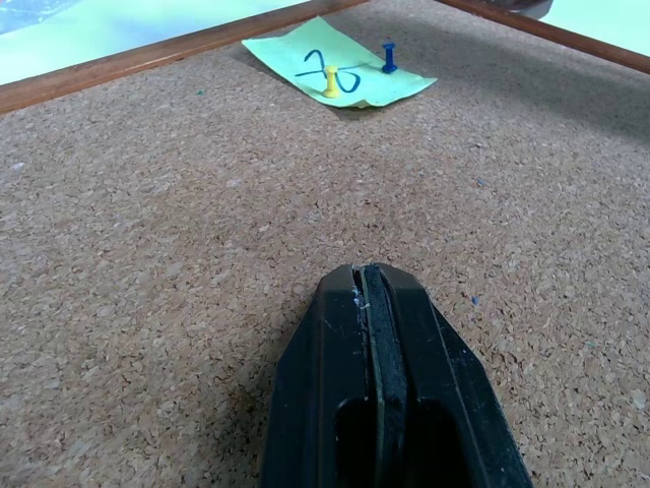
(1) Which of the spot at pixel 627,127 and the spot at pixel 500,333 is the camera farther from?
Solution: spot at pixel 627,127
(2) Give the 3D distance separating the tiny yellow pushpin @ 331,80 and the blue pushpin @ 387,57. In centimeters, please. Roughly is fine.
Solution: 3
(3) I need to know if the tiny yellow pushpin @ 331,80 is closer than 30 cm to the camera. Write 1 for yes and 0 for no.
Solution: 1
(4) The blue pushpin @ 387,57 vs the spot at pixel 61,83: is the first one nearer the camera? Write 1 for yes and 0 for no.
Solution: 0
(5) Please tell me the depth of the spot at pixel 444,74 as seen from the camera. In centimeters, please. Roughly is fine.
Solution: 19
